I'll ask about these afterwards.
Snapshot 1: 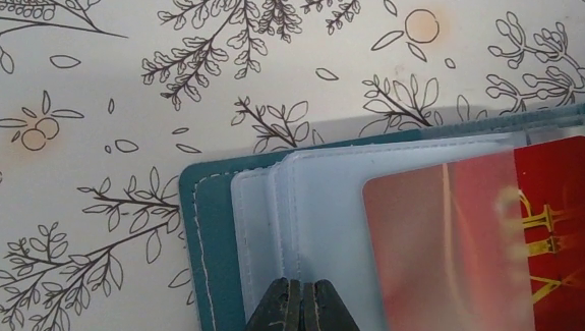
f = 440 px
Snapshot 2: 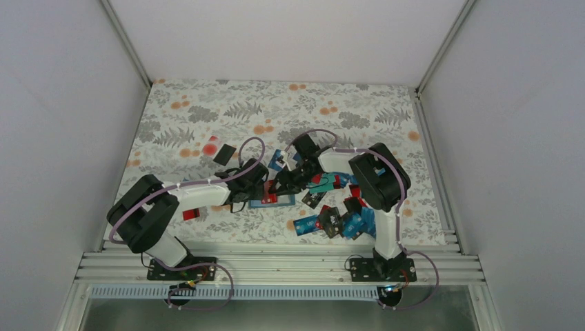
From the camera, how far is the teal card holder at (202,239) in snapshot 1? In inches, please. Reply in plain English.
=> 4.0 inches.
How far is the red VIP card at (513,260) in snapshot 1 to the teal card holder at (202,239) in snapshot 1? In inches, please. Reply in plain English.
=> Around 2.8 inches, point to point.
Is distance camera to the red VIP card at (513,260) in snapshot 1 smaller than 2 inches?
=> nope
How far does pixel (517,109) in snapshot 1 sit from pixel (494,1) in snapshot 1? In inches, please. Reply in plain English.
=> Just about 1.1 inches.
